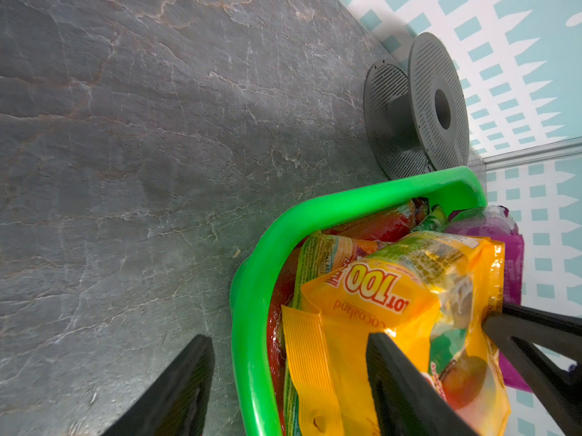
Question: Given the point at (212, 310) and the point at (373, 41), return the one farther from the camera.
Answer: the point at (373, 41)

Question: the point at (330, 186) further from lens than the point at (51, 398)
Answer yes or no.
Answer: yes

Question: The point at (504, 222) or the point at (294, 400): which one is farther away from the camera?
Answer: the point at (504, 222)

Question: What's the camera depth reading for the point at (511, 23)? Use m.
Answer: approx. 0.368 m

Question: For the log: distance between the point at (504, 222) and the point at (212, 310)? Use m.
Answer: approx. 0.276 m

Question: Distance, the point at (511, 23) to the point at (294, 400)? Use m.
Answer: approx. 0.548 m

